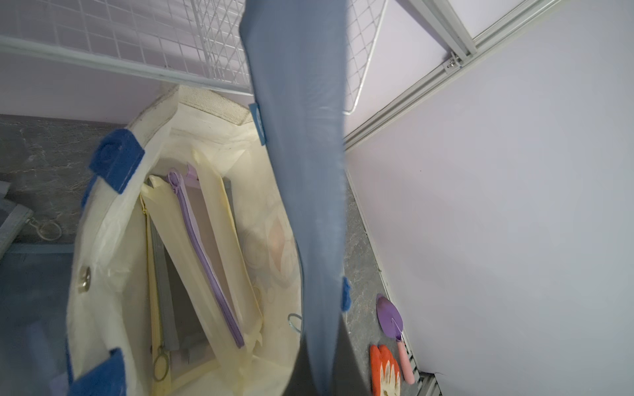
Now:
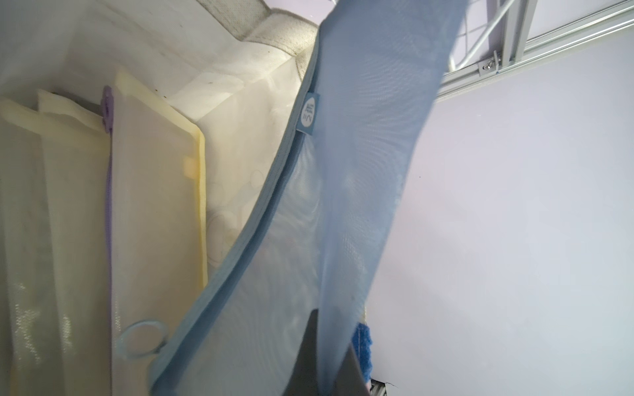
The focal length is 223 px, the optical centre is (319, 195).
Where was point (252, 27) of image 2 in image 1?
[244, 118]
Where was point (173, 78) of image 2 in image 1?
[209, 151]
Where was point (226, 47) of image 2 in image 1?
[233, 130]
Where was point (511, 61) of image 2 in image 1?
[469, 56]
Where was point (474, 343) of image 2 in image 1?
[509, 316]
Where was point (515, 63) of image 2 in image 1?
[473, 56]
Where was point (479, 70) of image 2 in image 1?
[445, 69]
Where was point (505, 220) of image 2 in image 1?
[505, 192]
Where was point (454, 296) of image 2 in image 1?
[477, 273]
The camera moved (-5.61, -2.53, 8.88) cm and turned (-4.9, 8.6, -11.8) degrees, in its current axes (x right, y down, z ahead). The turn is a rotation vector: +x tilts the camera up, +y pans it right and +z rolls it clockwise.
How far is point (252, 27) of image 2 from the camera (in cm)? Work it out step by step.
Match in image 1: (244, 118)
Lens distortion: small, but non-square pixels can throw off triangulation
Estimated depth ≈ 12.3 cm
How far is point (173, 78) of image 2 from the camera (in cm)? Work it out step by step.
Match in image 1: (209, 151)
Lens distortion: small, but non-square pixels can throw off triangulation
Estimated depth ≈ 16.5 cm
